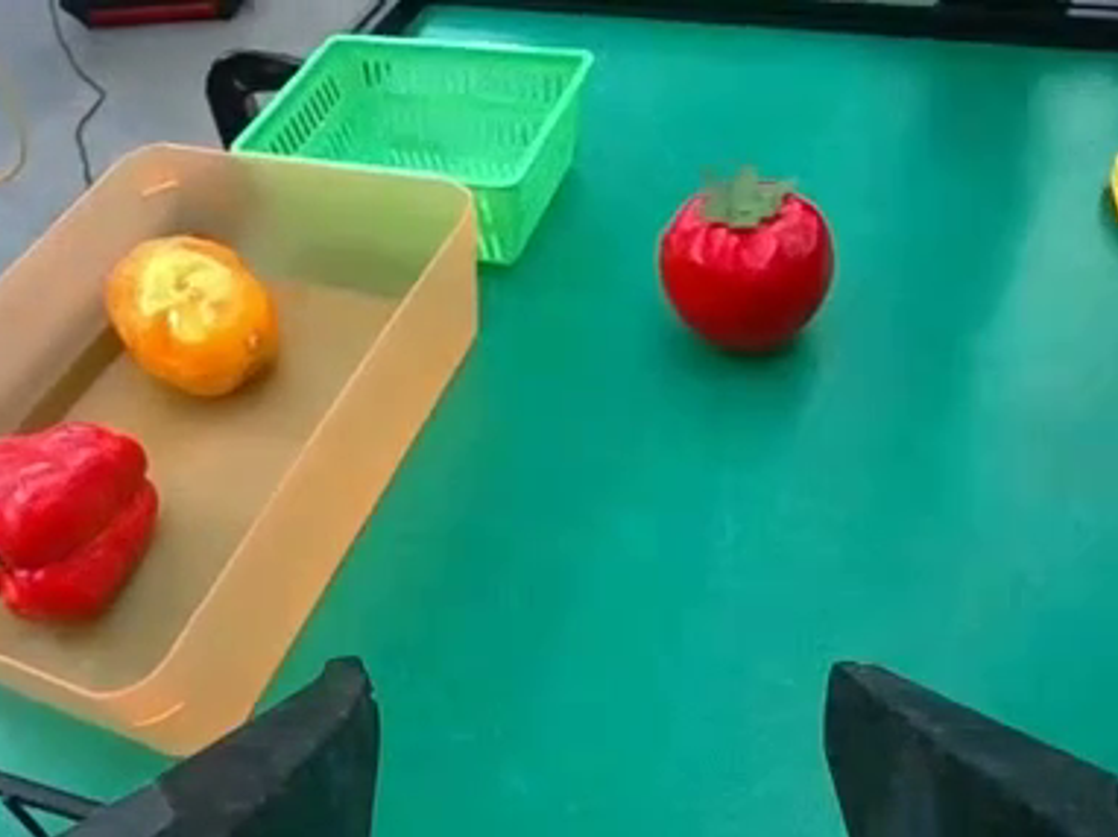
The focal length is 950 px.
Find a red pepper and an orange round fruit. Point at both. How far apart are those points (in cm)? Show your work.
Red pepper: at (45, 519), depth ~ 33.2 cm
Orange round fruit: at (194, 311), depth ~ 39.5 cm
Gap in the image plane ~ 9.3 cm
Depth gap = 39.5 - 33.2 = 6.3 cm
Total distance = sqrt(gap in the image plane**2 + depth gap**2) = sqrt(9.3**2 + 6.3**2) = 11.2 cm
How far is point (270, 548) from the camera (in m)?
0.313
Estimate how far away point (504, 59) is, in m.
0.482
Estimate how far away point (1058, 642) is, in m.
0.315
